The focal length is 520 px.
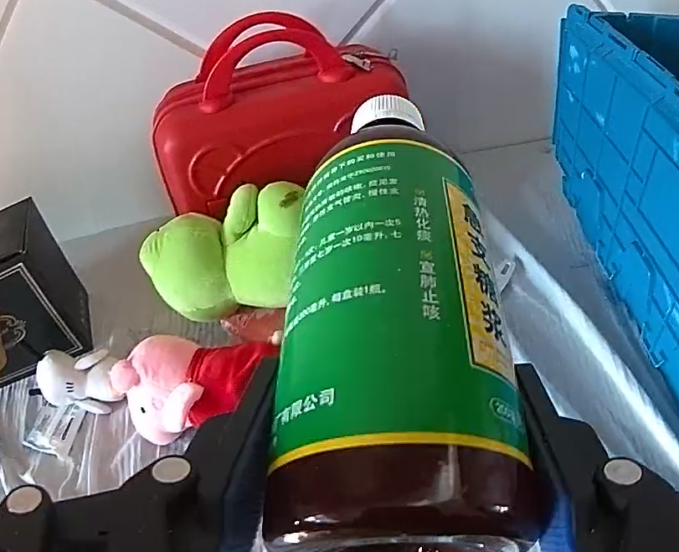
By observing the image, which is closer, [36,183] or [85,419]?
[85,419]

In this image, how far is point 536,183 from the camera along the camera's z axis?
0.733 meters

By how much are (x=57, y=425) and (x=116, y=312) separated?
18.4 cm

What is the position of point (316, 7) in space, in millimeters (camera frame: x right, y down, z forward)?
(-37, -343, 600)

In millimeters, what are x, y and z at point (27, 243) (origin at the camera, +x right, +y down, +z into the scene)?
(-354, -30, 503)

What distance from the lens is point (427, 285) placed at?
0.097 meters

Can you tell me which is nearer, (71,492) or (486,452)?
(486,452)

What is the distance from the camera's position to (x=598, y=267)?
60.7 centimetres

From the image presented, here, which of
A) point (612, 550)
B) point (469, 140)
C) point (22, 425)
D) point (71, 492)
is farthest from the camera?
point (469, 140)

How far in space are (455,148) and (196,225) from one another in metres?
0.472

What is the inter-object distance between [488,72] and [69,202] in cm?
68.1

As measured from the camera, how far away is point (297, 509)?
75mm

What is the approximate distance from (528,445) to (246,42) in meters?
0.494

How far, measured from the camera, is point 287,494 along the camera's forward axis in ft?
0.258

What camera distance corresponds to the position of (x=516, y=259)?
621 millimetres

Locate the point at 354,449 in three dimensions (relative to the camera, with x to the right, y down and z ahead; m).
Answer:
(0.002, 0.027, 0.076)

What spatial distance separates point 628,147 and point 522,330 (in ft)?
0.792

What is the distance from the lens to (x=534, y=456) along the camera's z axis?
0.085 metres

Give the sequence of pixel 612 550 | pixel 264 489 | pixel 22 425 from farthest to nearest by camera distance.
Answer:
pixel 22 425 → pixel 264 489 → pixel 612 550

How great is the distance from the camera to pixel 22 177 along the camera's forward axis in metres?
0.676

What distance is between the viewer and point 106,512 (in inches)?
2.92

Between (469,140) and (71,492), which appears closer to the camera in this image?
(71,492)

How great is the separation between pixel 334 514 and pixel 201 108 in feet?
1.686
